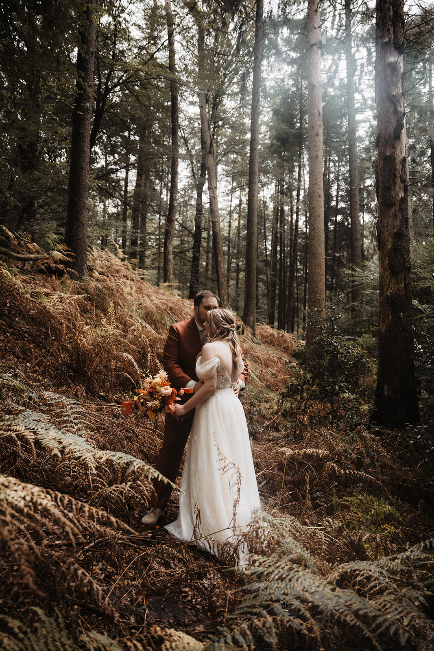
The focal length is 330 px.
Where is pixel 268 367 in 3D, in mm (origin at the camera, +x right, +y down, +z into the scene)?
(1373, 1119, 8820)

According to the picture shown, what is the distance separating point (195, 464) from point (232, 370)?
36.5 inches

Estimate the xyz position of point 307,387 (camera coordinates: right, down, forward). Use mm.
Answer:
(1476, 1007, 5426)

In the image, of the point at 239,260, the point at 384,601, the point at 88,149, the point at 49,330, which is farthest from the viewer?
the point at 239,260

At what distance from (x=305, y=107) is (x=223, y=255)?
12.8 m

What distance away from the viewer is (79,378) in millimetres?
4879

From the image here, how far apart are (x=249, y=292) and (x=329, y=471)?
835cm

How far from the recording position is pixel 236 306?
20.8 m

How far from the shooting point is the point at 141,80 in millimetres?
10883

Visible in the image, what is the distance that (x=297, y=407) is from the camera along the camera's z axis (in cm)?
531

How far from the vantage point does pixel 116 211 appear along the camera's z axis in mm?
16734

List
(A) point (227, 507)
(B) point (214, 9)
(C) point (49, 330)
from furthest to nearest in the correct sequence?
1. (B) point (214, 9)
2. (C) point (49, 330)
3. (A) point (227, 507)

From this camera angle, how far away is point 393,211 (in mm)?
4910

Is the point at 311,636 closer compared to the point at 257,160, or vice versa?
the point at 311,636

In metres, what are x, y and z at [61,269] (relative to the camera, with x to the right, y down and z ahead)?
(-3.23, -1.17, 6.88)

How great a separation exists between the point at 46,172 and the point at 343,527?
33.2 ft

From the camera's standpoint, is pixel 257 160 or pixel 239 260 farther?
pixel 239 260

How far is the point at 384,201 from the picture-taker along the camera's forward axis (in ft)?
16.3

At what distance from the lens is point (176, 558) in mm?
2568

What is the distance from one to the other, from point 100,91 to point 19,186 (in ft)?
14.9

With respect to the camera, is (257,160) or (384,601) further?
(257,160)

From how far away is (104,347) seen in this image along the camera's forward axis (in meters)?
5.17

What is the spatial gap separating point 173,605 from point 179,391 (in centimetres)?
155
